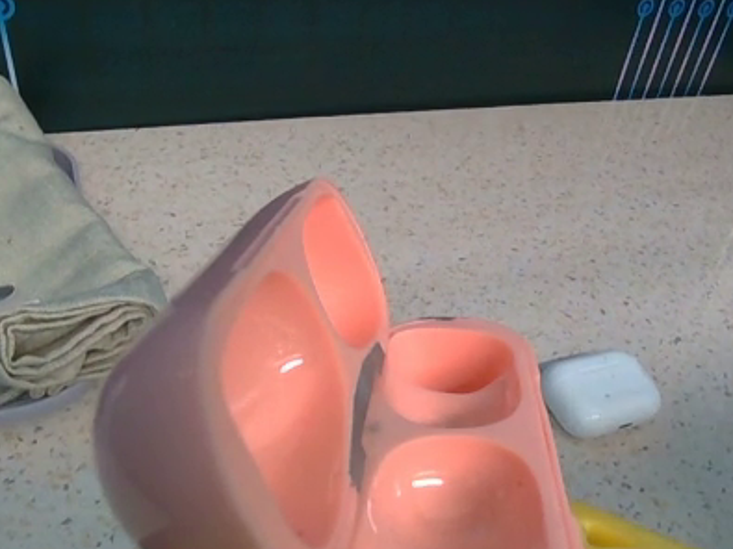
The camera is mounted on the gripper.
Relative to pixel (225, 327), how far back does the white case at (600, 392) sit?
1) 9.4 centimeters
2) 29.6 centimeters
3) 5.3 centimeters
4) 16.7 centimeters
2)
Relative to pixel (474, 366), how far back does pixel (360, 95) sit?
1) 48.6 centimeters
2) 30.2 centimeters
1)
Relative to pixel (529, 512), how far back does pixel (732, 292) sit?
1) 39.5 centimeters
2) 12.7 centimeters
3) 22.4 centimeters
4) 69.6 centimeters
1)
Relative to the pink case at (401, 466), how far back does pixel (713, 473) sit?
1) 27.7 centimeters
2) 15.9 centimeters
1)
I want to know how far pixel (308, 253) is from the camera.
1) 38.3 centimeters
2) 17.6 centimeters
3) 8.1 centimeters
4) 83.0 centimeters
3)
Could you tell me how far apart the white case at (600, 392) and the pink case at (401, 466) really are?
1) 16.5 centimeters
2) 31.0 centimeters
2)
How far is pixel (474, 366) to pixel (225, 327)?
1) 9.1 centimeters
2) 4.4 centimeters
2)
